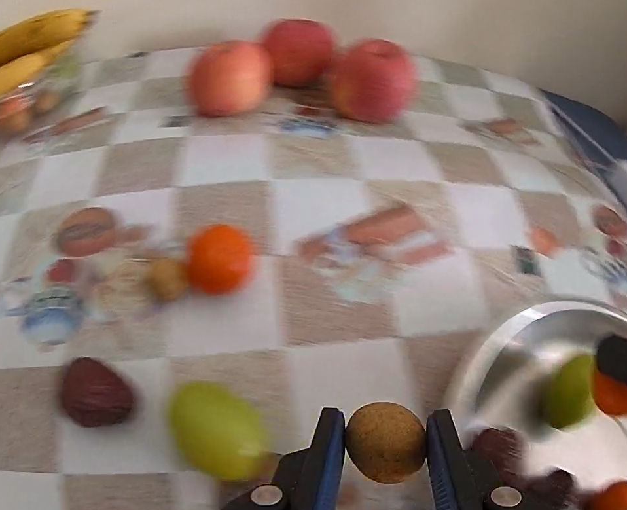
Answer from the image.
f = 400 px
point (541,170) distance to camera ... 334 millimeters
camera range to point (180,478) ... 164 millimeters
point (294,40) depth ... 333 millimeters
Euclidean point (294,40)–point (495,432) ... 347 millimeters
depth reading for point (385,376) ... 208 millimeters
deeper object, point (358,46) vs point (495,432) ... point (358,46)
